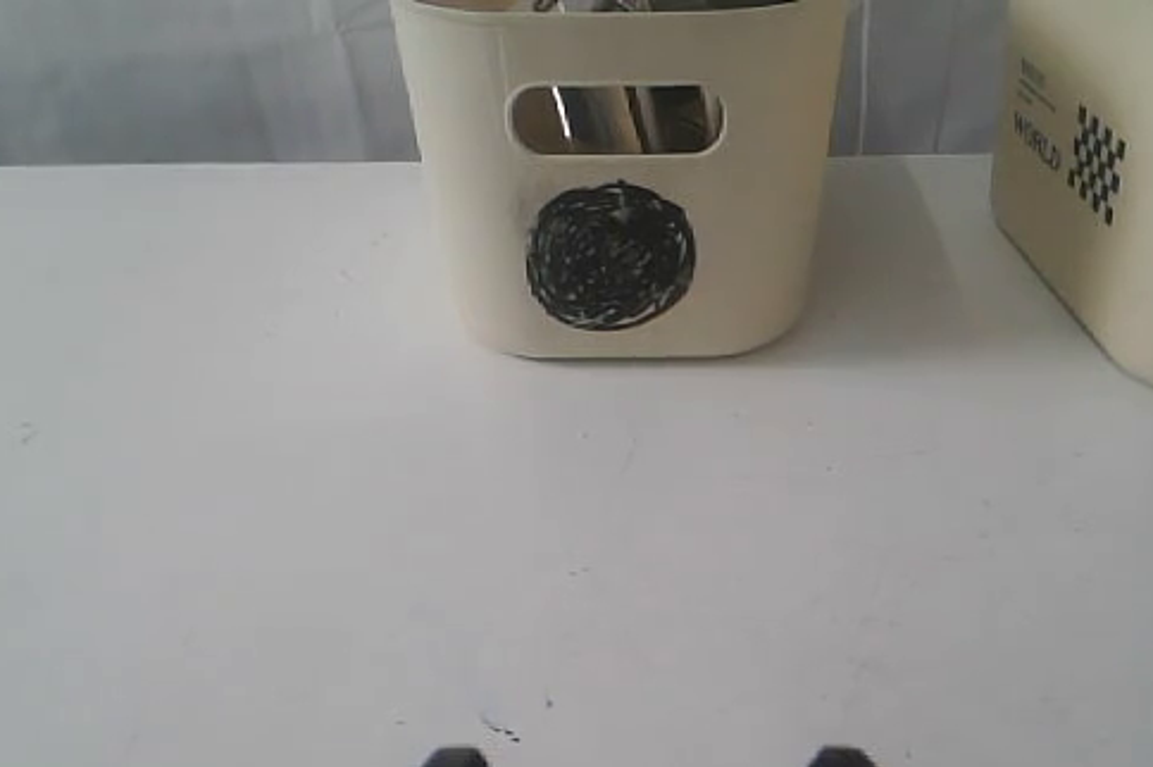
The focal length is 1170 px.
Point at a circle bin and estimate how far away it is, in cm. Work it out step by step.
Pixel: (580, 256)
Edge pixels: (427, 178), (823, 178)
Size in pixels = 823 − 427 = 396 px
Actual size ≈ 15.6 cm
Distance from the camera = focal length × actual size / size in pixels = 1170 × 15.6 / 396 = 46.1 cm
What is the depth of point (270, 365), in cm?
50.8
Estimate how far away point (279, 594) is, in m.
0.38
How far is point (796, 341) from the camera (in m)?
0.52
